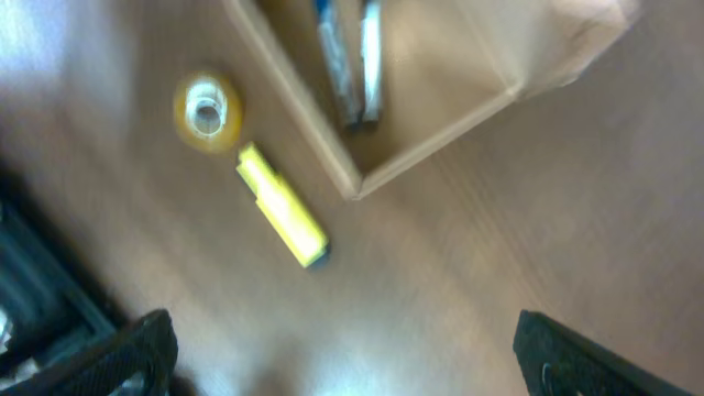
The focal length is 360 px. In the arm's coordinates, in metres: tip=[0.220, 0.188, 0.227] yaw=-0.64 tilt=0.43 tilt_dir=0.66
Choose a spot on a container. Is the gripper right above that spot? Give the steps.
Container: at (440, 136)
Where the gripper would land: (318, 230)
Gap right in the picture ≈ 0.115 m
Gap up in the picture ≈ 0.088 m
Picture right, in the arm's axes = (cos(yaw), sin(yaw)) = (cos(-0.64), sin(-0.64)) = (0.802, -0.597)
Picture up, in the arm's axes = (-sin(yaw), cos(yaw)) = (0.597, 0.802)
Move = gap right × picture right + gap up × picture up = 0.115 × (0.802, -0.597) + 0.088 × (0.597, 0.802) = (0.145, 0.002) m
Target = tip + move = (0.220, 0.188) + (0.145, 0.002) = (0.365, 0.190) m
Distance to move = √(0.145² + 0.002²) = 0.145 m
Lined up (within 0.02 m)? 0.145 ≥ 0.02, so no
